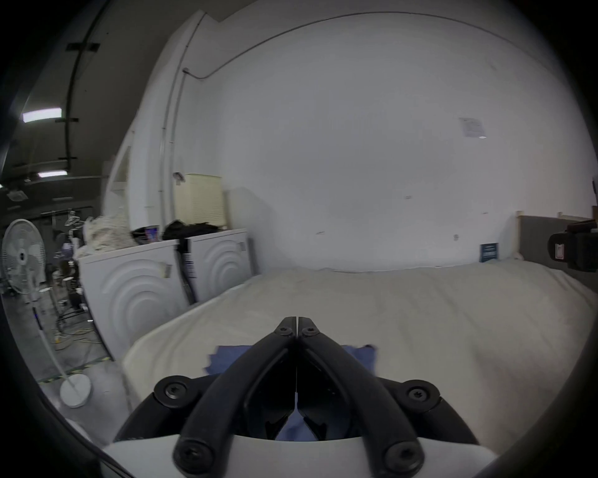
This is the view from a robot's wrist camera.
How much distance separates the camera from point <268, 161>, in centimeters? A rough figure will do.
Point <268, 161> has a depth from the camera of 140 centimeters.
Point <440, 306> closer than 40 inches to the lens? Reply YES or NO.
YES
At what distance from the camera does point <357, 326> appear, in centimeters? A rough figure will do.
The distance from the camera to point <357, 326> is 51 centimeters.
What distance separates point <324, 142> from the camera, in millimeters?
Looking through the camera, point <324, 142> is about 1185 millimeters away.
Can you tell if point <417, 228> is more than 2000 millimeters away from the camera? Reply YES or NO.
NO
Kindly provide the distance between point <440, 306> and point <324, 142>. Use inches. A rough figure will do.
Between point <440, 306> and point <324, 142>, the distance is 49 inches.
